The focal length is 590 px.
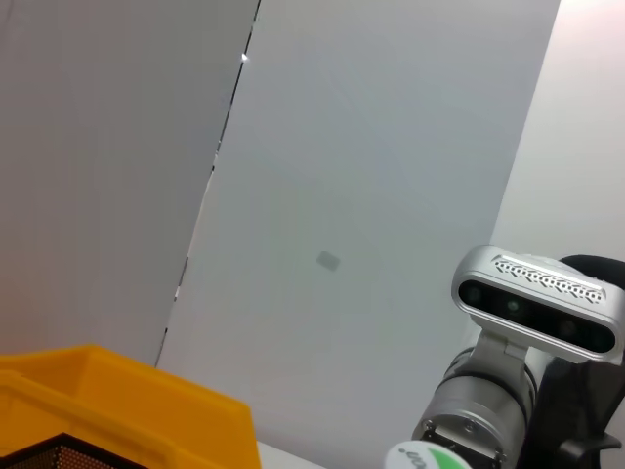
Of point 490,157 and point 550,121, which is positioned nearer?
point 490,157

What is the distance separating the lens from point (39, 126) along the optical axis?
523 millimetres

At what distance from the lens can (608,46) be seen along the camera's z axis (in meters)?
2.208

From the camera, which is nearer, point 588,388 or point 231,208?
point 231,208

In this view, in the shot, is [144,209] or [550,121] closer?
[144,209]

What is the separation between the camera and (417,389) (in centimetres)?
80.0

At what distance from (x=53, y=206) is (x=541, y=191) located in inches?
80.45

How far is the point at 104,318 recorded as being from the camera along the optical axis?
2.276ft

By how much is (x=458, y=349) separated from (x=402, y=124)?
1.018 ft

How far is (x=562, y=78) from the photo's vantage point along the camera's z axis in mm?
2239

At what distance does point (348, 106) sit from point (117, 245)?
36.0 cm

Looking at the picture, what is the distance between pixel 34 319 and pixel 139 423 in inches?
5.64

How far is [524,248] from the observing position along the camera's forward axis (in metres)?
2.293

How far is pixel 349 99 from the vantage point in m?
0.819

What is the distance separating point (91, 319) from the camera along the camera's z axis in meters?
0.671

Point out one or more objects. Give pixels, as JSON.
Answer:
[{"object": "bottle cap", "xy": [425, 457]}]

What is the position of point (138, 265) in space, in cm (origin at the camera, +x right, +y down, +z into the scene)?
(-20.5, 3.5, 73.0)

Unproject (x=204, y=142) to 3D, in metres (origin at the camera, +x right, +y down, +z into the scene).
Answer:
(-0.136, -0.128, 0.803)
